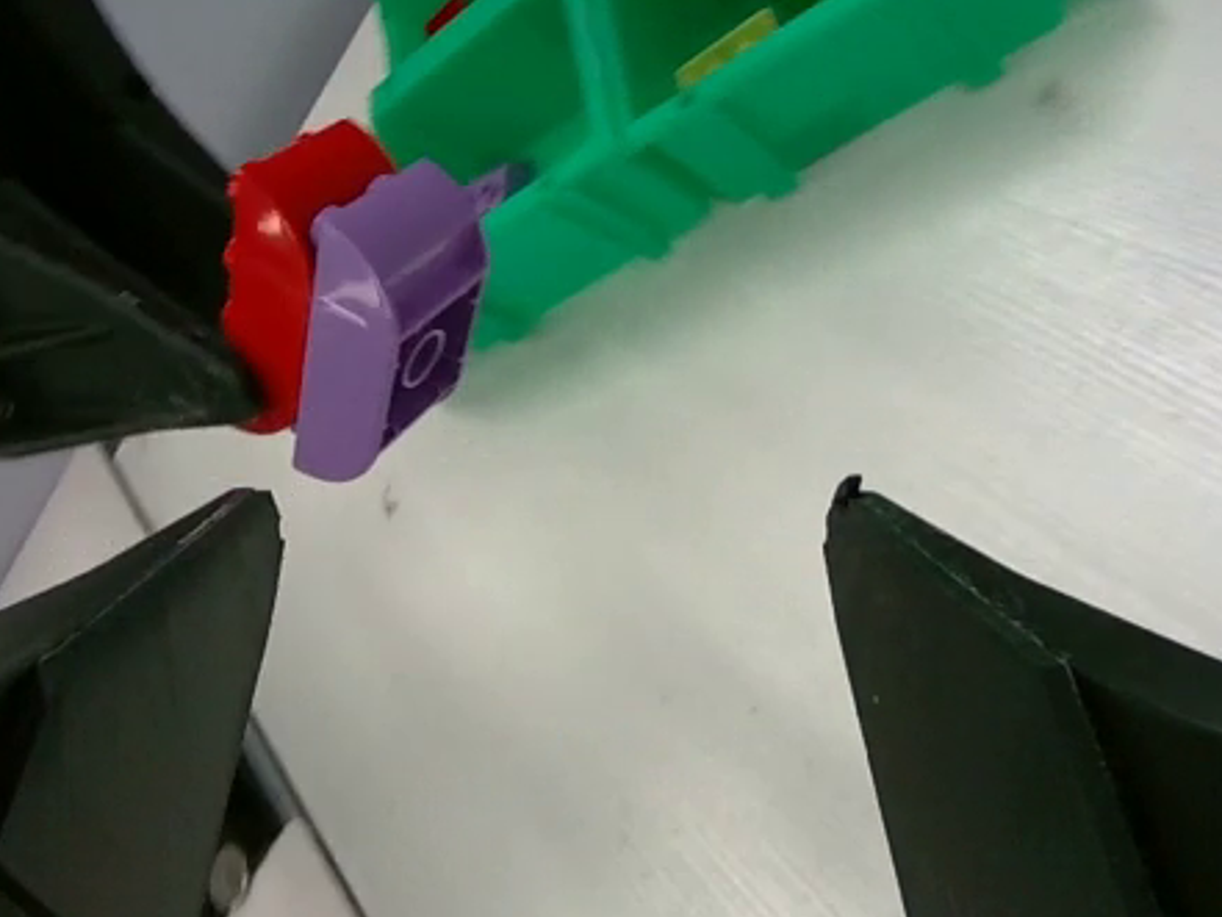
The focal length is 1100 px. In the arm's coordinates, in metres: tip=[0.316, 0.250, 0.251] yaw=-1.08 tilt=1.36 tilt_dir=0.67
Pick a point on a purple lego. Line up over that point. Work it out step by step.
Purple lego: at (400, 253)
Going straight down, the gripper lands at: (1092, 706)
Offset right in the image ~ -0.037 m
Offset up in the image ~ 0.056 m
Image right, in the arm's axes = (cos(yaw), sin(yaw)) = (cos(-1.08), sin(-1.08)) = (0.471, -0.882)
Image up, in the arm's axes = (-sin(yaw), cos(yaw)) = (0.882, 0.471)
Move = offset right * image right + offset up * image up = -0.037 * (0.471, -0.882) + 0.056 * (0.882, 0.471) = (0.032, 0.059) m
Target = tip + move = (0.316, 0.250) + (0.032, 0.059) = (0.348, 0.309) m
Distance to move = sqrt(0.032**2 + 0.059**2) = 0.067 m
Lined up already (within 0.02 m)? 0.067 >= 0.02, so no
